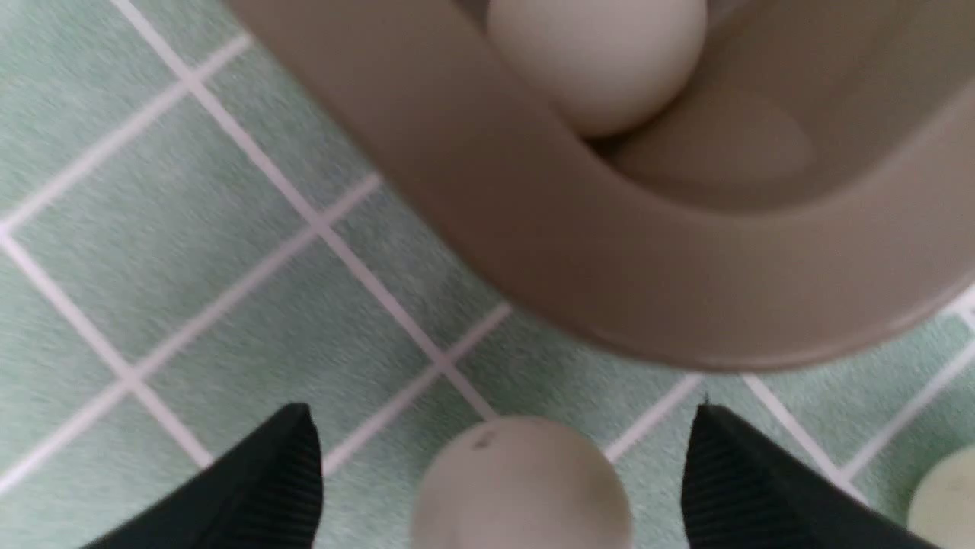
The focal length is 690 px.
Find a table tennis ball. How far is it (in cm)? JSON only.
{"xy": [519, 486], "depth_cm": 11.2}
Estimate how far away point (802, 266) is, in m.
0.062
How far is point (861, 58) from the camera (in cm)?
9.0
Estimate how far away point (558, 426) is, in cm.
12.7
